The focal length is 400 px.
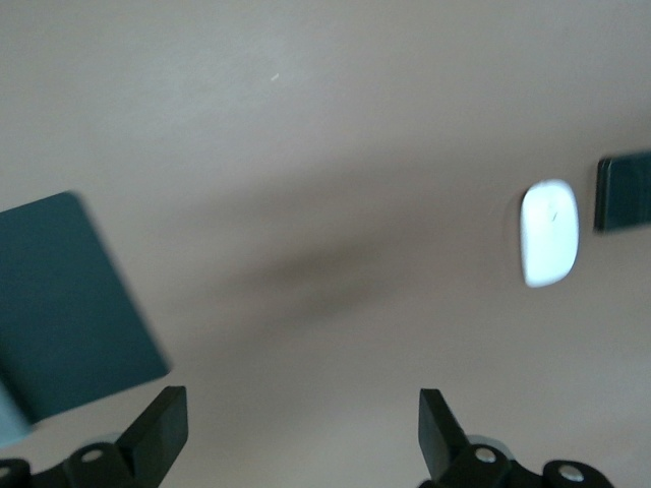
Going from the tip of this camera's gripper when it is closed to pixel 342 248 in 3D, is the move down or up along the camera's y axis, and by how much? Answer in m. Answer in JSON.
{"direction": "up", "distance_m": 0.062}

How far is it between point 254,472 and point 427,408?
0.42 m

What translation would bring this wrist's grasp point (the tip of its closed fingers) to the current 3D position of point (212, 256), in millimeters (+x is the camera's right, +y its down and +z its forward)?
(-106, -54, 228)

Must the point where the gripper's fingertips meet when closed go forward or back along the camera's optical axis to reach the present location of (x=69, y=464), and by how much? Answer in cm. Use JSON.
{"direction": "back", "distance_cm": 6.3}

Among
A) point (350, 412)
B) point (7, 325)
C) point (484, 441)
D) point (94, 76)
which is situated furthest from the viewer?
point (484, 441)

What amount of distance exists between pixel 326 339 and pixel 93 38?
355 millimetres

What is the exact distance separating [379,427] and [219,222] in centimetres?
31.4

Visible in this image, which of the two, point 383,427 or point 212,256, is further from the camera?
point 383,427

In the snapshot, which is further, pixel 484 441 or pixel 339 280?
pixel 484 441

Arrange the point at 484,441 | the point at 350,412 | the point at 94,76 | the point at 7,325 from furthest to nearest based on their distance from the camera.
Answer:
the point at 484,441 > the point at 350,412 > the point at 7,325 > the point at 94,76

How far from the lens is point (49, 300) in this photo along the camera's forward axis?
379 millimetres

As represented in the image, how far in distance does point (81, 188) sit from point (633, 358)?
67.1 centimetres

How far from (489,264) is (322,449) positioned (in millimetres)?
298

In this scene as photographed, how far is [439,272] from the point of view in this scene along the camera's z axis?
434 millimetres

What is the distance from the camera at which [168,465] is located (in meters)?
0.13

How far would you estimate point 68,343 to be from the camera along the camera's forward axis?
393 millimetres

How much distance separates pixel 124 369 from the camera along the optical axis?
41.1 centimetres

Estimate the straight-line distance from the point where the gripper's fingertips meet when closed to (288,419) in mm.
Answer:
328

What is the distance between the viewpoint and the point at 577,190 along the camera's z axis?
430 millimetres

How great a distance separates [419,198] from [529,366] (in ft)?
0.88

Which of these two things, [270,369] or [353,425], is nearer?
[270,369]

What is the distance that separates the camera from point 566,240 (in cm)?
43.0

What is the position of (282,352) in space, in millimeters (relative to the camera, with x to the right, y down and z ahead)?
(-51, 114, 434)

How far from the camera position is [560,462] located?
0.324 feet

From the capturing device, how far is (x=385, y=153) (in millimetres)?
388

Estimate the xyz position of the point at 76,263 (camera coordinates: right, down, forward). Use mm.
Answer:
(-241, 15, 374)

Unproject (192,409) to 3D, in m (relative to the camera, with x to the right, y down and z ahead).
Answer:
(-0.152, 0.179, 0.437)
